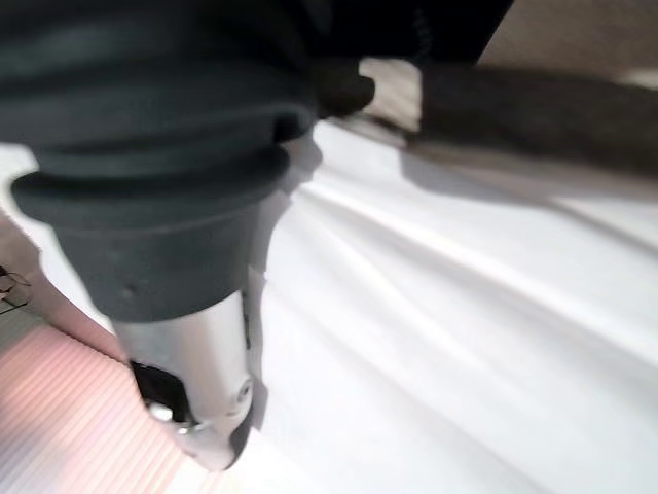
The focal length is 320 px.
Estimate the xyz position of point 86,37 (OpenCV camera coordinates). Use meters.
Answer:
(-0.072, -0.071, 0.102)

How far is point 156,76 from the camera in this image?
10.6cm

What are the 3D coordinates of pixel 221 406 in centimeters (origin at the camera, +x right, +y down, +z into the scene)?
(-5.5, 8.7, 19.6)

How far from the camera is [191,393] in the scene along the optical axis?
188 mm

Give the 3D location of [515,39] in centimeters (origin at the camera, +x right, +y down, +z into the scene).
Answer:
(10.1, -11.1, 16.2)

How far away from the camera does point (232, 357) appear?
0.615 feet

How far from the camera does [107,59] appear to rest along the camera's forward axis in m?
0.10

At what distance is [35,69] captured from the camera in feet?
0.35

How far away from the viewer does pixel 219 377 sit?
0.19 m

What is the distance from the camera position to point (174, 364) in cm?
17.6

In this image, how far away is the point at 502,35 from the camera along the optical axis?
163mm

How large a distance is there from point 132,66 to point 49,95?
0.03 meters

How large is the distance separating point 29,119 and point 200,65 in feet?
0.20

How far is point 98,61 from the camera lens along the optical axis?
4.09 inches
